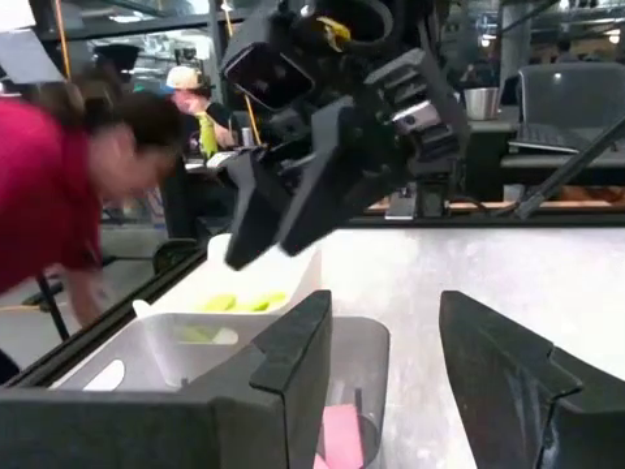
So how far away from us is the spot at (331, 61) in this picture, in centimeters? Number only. 25.1
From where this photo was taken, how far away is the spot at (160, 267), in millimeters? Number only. 677
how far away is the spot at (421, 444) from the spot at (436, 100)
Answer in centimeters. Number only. 23.8
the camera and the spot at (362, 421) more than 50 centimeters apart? No.
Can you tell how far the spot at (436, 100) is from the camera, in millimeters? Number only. 201
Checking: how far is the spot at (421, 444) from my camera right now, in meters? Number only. 0.298
